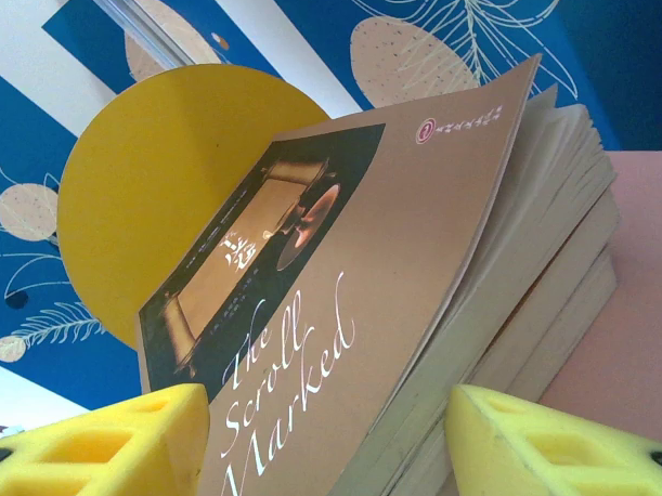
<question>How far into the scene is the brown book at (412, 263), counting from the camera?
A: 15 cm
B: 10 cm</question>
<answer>B</answer>
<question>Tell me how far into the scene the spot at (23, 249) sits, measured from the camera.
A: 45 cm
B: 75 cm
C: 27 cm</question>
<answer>B</answer>
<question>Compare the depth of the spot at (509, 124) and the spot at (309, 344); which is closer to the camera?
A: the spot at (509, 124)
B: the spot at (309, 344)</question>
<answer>A</answer>
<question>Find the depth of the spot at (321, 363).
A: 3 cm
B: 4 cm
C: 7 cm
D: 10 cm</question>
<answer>D</answer>
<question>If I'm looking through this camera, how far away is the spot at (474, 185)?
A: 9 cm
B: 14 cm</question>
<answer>A</answer>
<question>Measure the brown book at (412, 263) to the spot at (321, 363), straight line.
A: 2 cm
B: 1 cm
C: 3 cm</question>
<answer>C</answer>
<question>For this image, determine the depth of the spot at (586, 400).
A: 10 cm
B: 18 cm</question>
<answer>A</answer>
